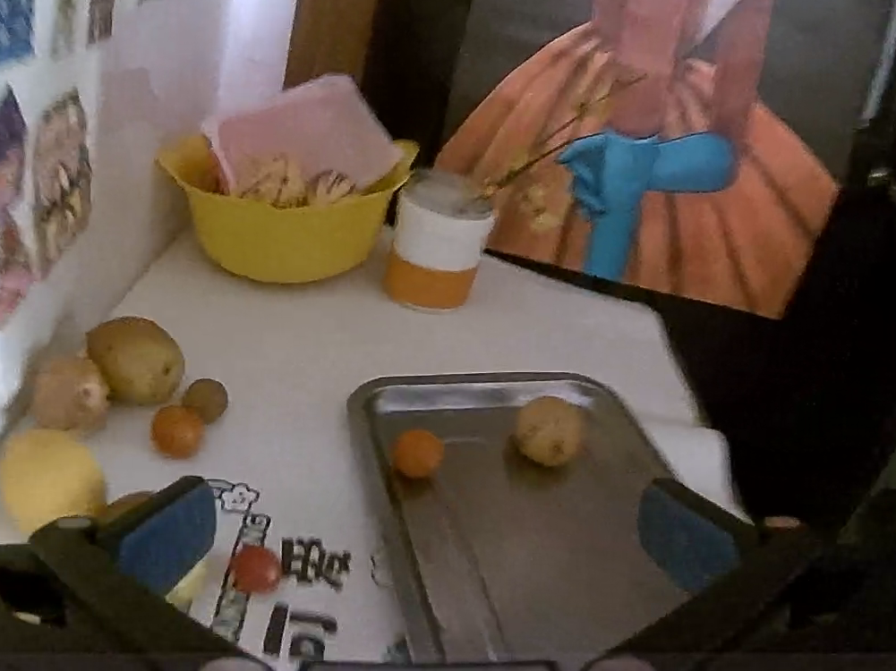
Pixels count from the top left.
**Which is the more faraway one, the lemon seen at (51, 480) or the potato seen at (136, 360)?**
The potato.

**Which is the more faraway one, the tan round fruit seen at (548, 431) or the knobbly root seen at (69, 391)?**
The tan round fruit.

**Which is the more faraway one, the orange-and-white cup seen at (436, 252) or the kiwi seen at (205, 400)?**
The orange-and-white cup.

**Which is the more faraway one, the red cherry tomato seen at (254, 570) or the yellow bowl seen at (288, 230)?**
The yellow bowl.

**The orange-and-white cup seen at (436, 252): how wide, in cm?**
7.7 centimeters.

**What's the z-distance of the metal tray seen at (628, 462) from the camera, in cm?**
43.9 centimeters.

